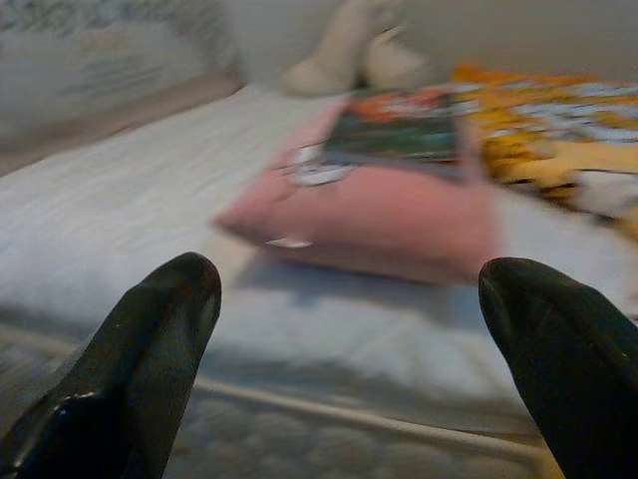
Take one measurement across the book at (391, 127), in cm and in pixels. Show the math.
Physical span ≈ 14.7 cm
Edges: (337, 121), (458, 135)
Span in pixels = sqrt((458 - 337)^2 + (135 - 121)^2) = 122 px
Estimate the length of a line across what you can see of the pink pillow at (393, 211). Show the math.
Physical span ≈ 26.0 cm
Edges: (270, 166), (494, 249)
Span in pixels = sqrt((494 - 270)^2 + (249 - 166)^2) = 239 px
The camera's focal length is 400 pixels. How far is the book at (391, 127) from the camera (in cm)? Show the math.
Distance = focal length * physical span / span in pixels = 400 * 14.7 / 122 = 48.2 cm
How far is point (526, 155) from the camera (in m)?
0.585
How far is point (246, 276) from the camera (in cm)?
47.2
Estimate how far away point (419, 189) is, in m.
0.393
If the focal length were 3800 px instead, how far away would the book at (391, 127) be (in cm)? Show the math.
Distance = focal length * physical span / span in pixels = 3800 * 14.7 / 122 = 457.9 cm
